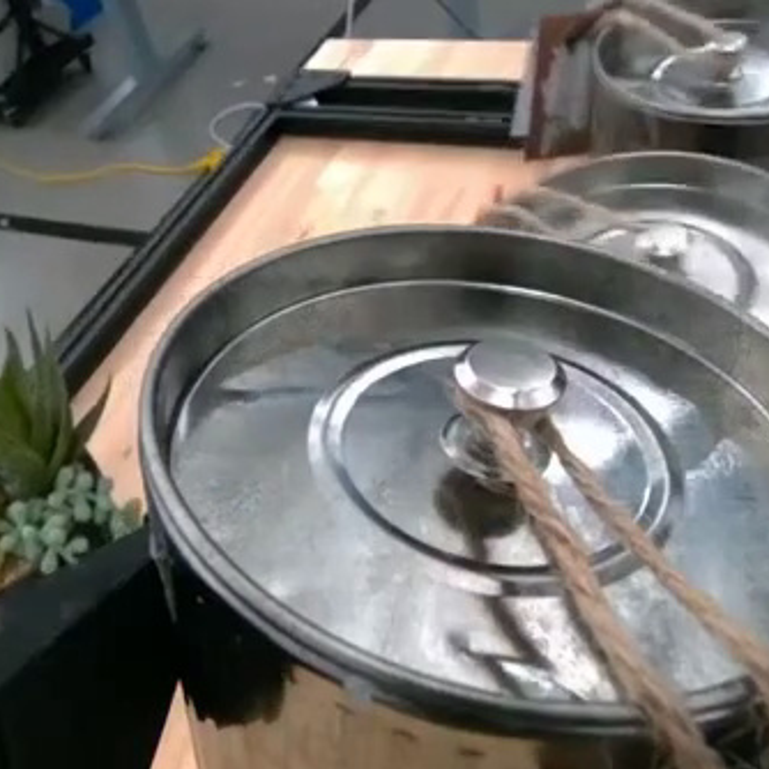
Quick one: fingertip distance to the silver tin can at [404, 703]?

Approximately 4.6 cm

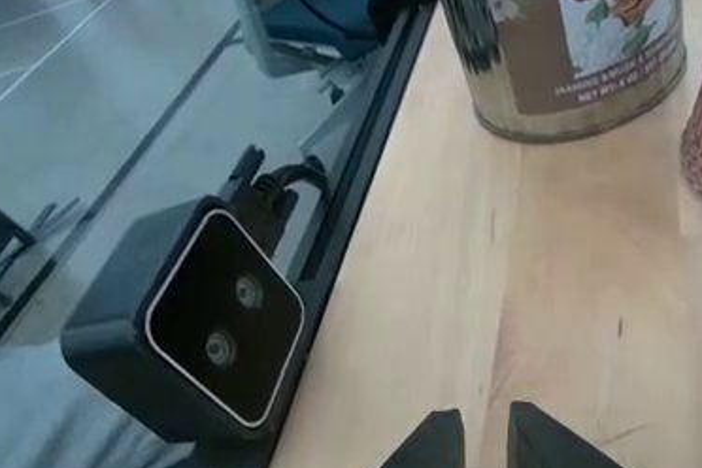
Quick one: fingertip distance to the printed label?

Approximately 13.2 cm

